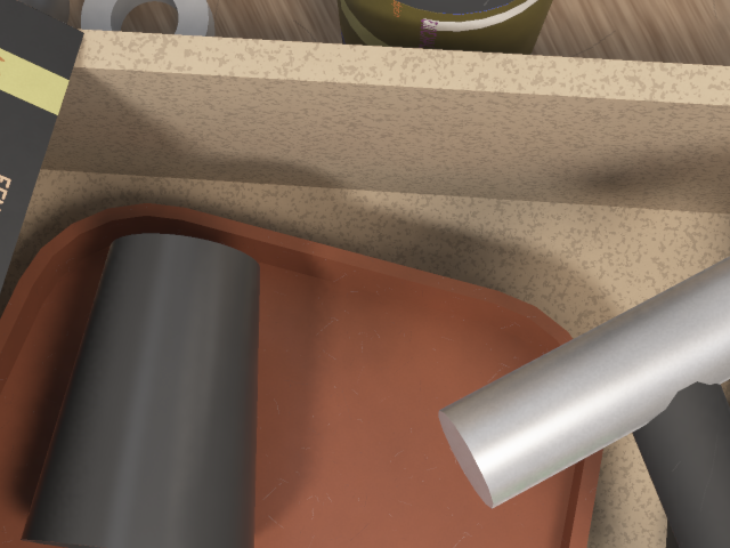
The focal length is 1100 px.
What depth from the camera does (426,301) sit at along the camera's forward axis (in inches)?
18.19

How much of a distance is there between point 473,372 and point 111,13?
236mm

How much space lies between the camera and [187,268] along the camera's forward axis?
37.0 centimetres

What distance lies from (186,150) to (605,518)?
243 millimetres

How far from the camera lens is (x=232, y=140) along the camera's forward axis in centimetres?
43.4

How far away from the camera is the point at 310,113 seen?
15.17 inches

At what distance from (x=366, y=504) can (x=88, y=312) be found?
0.458 ft

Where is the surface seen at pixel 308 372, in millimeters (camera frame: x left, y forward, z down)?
(23, 448, 40)

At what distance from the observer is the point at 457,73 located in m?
0.35

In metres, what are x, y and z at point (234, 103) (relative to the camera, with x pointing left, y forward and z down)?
(0.045, 0.379, -0.059)

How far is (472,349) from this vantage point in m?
0.46

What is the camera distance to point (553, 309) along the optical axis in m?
0.50

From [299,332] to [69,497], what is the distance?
0.454 ft

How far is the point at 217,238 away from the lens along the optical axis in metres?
0.46

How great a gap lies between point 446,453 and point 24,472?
0.16 m

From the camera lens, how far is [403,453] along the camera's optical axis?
17.08 inches

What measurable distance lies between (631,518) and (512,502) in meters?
0.09

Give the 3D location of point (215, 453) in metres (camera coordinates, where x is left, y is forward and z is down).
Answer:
(0.048, 0.355, 0.058)
